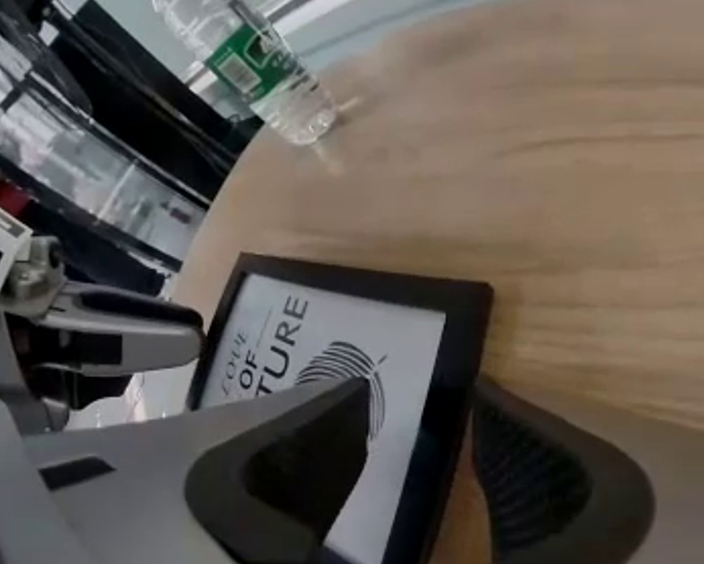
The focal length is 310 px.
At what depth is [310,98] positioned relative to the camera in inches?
10.03

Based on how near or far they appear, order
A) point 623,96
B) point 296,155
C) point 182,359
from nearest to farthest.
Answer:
point 623,96
point 182,359
point 296,155

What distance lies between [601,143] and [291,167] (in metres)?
0.249

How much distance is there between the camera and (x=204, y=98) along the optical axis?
68.20 inches

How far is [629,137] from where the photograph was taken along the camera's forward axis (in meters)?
0.099

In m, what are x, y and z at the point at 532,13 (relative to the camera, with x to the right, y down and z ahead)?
(0.135, -0.211, 0.160)

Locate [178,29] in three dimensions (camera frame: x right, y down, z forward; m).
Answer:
(-0.147, -0.185, 0.185)

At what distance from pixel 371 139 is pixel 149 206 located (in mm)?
2433

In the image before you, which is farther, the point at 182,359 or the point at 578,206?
the point at 182,359

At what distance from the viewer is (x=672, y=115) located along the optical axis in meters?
0.085

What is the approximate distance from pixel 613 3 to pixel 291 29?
4.020 ft

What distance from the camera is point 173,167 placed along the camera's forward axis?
148.9cm

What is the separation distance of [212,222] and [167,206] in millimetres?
2221

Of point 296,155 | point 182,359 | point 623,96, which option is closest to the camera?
point 623,96

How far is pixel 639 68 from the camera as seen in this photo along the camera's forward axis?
0.323 feet

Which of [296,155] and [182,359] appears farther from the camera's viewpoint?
[296,155]

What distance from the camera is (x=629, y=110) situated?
101mm

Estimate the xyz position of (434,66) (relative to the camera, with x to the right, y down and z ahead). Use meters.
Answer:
(0.061, -0.174, 0.206)

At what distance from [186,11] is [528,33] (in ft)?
0.850

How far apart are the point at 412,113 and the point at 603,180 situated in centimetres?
14.4

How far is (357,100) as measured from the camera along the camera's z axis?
25.5 centimetres

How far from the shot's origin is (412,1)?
0.664 meters
